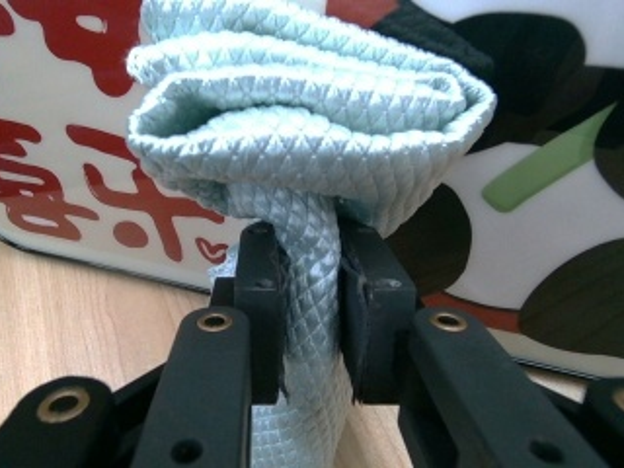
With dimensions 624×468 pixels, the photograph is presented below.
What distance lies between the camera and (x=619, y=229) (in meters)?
0.097

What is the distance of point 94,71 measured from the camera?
0.095 meters

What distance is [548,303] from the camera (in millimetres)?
117

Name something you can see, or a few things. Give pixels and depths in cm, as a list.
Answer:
- cloth [309,117]: 7.6 cm

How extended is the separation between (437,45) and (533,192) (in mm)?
39

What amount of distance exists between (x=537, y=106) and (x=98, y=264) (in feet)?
0.489

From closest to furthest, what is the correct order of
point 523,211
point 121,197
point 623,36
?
point 623,36
point 523,211
point 121,197

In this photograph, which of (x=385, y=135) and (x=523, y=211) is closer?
(x=385, y=135)

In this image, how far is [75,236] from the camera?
5.78 inches

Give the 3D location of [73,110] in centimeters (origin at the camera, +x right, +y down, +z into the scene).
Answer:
(-6.3, -3.3, 10.5)

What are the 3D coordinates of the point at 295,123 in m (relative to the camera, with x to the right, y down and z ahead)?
(-0.003, -0.020, 0.075)

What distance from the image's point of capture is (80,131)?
110mm

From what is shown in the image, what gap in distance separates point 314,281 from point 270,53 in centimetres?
4.4

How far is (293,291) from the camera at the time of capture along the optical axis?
0.286 feet

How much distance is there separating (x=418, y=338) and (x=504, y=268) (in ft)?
0.173

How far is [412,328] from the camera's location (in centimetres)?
7.4

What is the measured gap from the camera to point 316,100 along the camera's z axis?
0.076m

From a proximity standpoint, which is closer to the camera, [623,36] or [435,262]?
[623,36]
